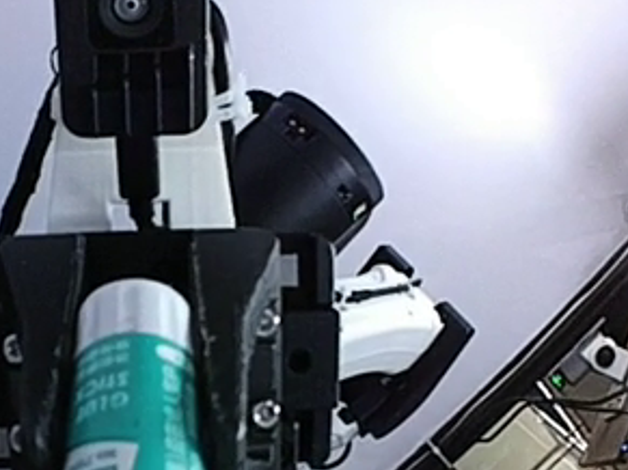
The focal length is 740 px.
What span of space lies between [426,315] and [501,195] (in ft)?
1.057

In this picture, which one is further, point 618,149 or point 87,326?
point 618,149

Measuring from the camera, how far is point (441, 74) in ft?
2.423

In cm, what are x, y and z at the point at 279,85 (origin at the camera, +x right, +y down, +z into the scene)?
(-3.0, -14.4, 70.8)

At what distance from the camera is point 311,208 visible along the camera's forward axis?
26.5 centimetres

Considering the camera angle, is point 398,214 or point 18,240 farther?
point 398,214

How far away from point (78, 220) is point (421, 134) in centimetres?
59.1

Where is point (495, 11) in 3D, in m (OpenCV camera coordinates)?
(0.192, -0.232, 0.738)

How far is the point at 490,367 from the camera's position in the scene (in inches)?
31.58

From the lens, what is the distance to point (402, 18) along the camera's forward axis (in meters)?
0.721

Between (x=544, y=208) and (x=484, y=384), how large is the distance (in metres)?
0.204

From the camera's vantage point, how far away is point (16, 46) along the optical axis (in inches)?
25.56

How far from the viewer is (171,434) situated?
102mm

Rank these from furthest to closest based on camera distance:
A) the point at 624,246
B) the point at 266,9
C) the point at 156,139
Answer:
the point at 624,246 → the point at 266,9 → the point at 156,139

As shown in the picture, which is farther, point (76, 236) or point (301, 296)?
point (301, 296)

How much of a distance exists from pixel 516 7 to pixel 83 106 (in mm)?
665

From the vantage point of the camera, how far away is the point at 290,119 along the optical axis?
27.0 centimetres

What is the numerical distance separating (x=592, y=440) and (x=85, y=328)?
0.711 metres

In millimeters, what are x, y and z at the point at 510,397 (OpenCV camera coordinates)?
(226, 176, 808)

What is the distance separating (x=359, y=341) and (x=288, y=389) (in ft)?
0.780

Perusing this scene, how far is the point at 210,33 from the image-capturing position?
0.188 m

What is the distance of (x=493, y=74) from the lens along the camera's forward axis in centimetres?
74.9

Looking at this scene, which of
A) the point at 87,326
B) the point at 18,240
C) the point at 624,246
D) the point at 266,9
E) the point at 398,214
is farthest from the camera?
the point at 624,246
